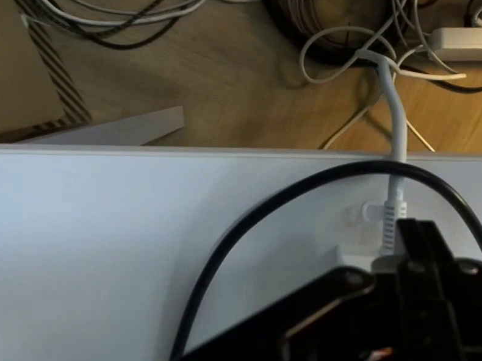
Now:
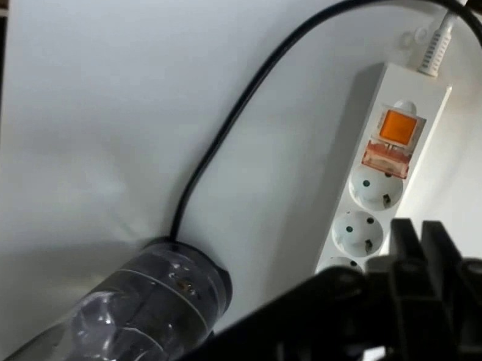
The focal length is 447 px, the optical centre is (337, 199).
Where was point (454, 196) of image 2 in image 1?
hidden
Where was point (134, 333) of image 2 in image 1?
out of view
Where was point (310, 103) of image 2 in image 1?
hidden
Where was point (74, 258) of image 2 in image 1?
out of view
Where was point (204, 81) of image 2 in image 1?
[114, 354]
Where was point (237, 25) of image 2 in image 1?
[129, 276]
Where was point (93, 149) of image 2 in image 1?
out of view
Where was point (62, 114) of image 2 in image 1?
out of view
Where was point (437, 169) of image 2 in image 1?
hidden
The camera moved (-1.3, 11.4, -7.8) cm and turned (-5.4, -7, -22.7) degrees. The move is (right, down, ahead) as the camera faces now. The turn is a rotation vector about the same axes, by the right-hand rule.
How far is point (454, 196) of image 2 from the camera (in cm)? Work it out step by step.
Match in image 1: hidden, so can't triangulate
Depth: about 36.8 cm
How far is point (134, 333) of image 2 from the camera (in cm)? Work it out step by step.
Match in image 1: out of view, so can't triangulate
Depth: about 33.1 cm
